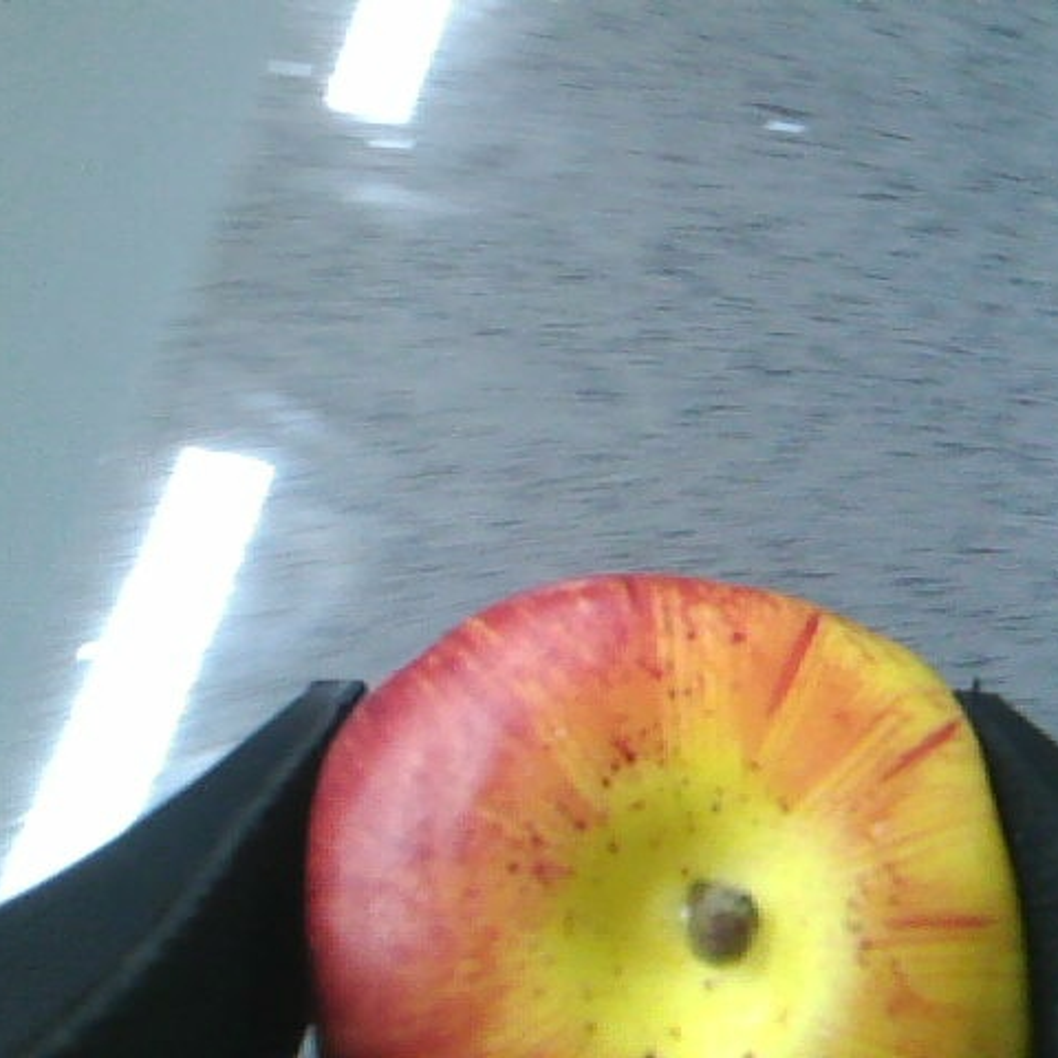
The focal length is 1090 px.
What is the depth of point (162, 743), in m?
0.213
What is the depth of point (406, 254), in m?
0.258
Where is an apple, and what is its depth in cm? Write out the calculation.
Location: (655, 816)
Edges: (311, 816), (997, 816)
Apparent size = 997 - 311 = 686 px
Real size ~ 5.9 cm
Depth = focal length * real size / apparent size = 1090 * 5.9 / 686 = 9.4 cm
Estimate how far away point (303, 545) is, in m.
0.229
